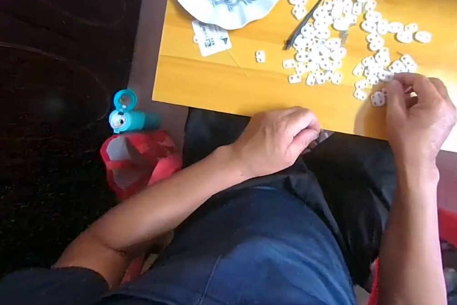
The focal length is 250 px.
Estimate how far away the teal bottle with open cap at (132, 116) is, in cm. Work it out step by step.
Edges: (108, 118), (161, 118)
Actual span ≈ 16.5 cm
Span in the image = 161 - 108 = 53 px
Distance = focal length · actual span / span in the image = 250 · 16.5 / 53 = 77.8 cm
